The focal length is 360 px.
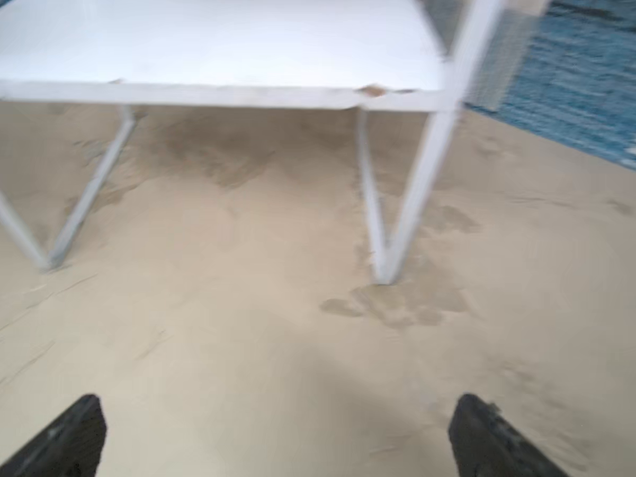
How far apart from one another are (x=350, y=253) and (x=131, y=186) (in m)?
0.232

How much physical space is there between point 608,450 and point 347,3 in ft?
1.039

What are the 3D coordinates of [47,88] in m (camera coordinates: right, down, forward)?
(-0.144, -0.075, 0.171)

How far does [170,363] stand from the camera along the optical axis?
25.2 cm

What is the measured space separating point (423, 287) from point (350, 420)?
0.118 meters

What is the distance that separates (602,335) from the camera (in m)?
0.299

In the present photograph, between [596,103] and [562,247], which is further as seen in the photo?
[596,103]

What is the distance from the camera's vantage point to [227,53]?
0.189m

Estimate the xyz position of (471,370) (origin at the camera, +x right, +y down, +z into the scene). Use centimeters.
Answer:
(10.6, 8.6, 27.2)

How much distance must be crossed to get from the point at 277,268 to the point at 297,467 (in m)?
0.136

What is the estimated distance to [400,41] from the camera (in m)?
0.206

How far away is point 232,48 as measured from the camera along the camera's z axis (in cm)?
19.3

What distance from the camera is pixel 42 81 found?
169 mm

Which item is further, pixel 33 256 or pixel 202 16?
pixel 33 256

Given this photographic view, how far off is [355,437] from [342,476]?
0.022m

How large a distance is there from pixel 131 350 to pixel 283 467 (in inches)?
5.13

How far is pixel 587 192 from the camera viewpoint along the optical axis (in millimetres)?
393

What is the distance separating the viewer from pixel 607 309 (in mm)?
313

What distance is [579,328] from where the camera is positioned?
0.301 metres

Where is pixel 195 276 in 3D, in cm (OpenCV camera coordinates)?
(-10.5, 2.9, 29.6)

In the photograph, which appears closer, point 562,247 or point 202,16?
point 202,16

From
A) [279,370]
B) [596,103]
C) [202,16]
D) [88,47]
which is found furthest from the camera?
[596,103]

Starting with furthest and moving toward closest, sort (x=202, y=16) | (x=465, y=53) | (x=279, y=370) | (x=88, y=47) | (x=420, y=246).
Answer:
(x=420, y=246), (x=279, y=370), (x=202, y=16), (x=88, y=47), (x=465, y=53)
